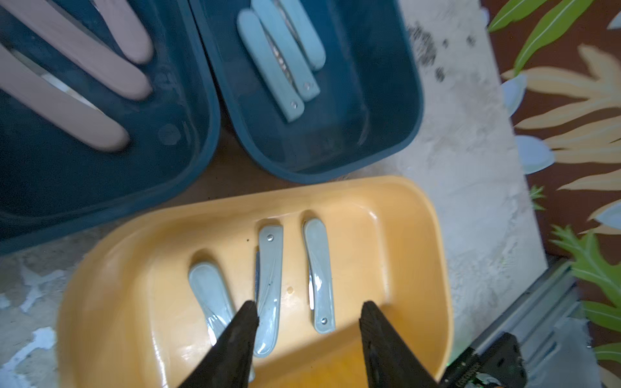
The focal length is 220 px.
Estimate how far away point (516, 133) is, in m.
0.409
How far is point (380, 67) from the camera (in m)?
0.213
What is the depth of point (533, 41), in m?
0.355
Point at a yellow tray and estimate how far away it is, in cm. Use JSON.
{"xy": [434, 241], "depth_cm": 18.6}
